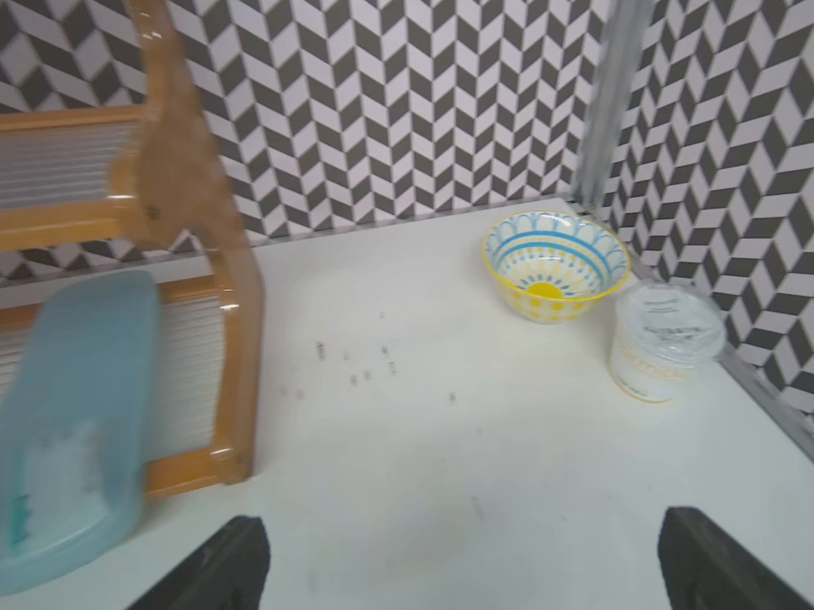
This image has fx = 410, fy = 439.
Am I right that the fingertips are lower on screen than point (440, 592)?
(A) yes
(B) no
B
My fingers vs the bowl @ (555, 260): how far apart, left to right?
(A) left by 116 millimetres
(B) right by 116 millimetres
B
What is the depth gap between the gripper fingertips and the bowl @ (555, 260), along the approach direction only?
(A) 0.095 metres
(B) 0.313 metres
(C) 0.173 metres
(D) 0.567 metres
B
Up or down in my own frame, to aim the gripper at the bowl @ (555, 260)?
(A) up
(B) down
B
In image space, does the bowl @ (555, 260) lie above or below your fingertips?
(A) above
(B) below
A
